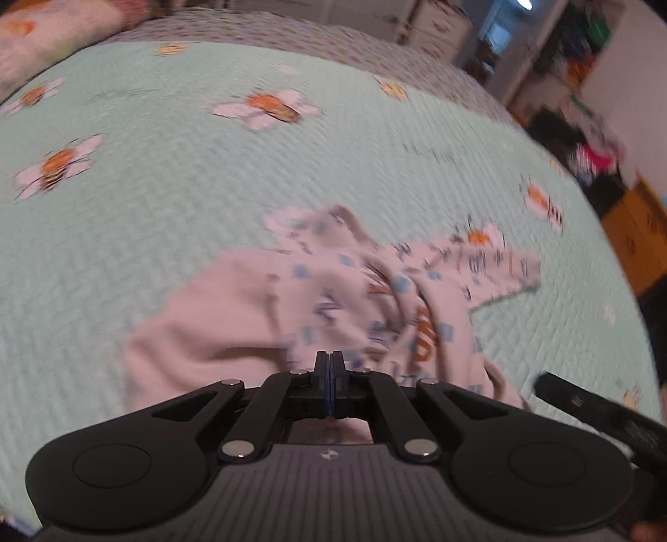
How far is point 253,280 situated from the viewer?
7.60 inches

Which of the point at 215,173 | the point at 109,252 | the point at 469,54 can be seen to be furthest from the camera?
the point at 469,54

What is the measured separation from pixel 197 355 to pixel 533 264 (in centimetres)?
38.8

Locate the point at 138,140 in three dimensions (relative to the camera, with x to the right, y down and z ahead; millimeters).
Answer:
(-246, -185, 316)

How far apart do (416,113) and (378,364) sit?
603 mm

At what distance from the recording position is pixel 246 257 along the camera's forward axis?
205 mm

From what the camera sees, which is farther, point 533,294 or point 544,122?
point 544,122

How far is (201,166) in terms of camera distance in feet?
1.028

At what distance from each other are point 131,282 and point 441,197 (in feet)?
1.276

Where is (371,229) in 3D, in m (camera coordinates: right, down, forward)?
(0.045, -0.056, 0.323)

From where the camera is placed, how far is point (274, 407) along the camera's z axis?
78 millimetres

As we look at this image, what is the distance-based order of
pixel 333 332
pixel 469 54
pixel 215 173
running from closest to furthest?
pixel 333 332 < pixel 215 173 < pixel 469 54

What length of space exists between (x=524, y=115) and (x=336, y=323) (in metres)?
2.824

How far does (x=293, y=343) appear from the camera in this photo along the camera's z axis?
0.179 meters

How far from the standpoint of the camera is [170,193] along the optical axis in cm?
28.0

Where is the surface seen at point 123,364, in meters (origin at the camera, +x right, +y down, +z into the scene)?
(-0.145, 0.058, 0.180)

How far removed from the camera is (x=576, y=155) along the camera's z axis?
1.221 m

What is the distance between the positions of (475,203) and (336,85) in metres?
0.389

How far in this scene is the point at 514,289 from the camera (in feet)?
1.090

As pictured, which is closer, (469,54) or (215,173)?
(215,173)

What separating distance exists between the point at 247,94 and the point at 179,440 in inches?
21.14

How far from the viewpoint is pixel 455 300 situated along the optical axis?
0.210 metres

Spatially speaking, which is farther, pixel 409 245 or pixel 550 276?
pixel 550 276
